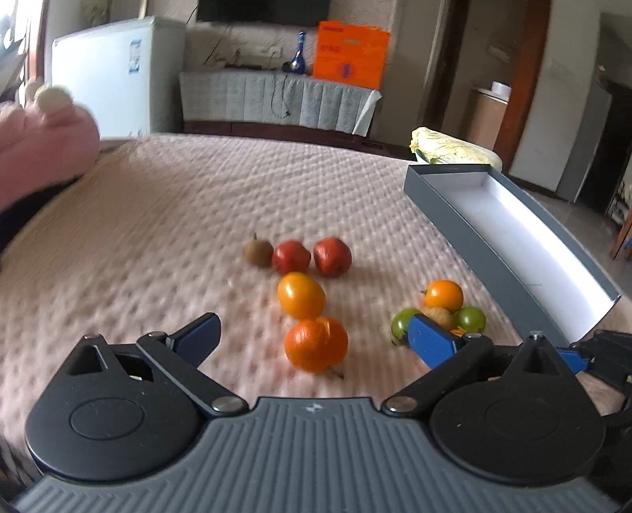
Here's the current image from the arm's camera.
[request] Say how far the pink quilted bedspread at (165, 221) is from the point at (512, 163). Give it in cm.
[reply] roughly 295.2 cm
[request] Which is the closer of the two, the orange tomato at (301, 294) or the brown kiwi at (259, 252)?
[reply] the orange tomato
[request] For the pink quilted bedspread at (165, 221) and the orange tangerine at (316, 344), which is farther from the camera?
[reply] the pink quilted bedspread
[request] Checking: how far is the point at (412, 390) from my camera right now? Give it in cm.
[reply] roughly 6.3 cm
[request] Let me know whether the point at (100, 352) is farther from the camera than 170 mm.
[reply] no
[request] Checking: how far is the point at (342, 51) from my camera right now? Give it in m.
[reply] roughly 1.434 m
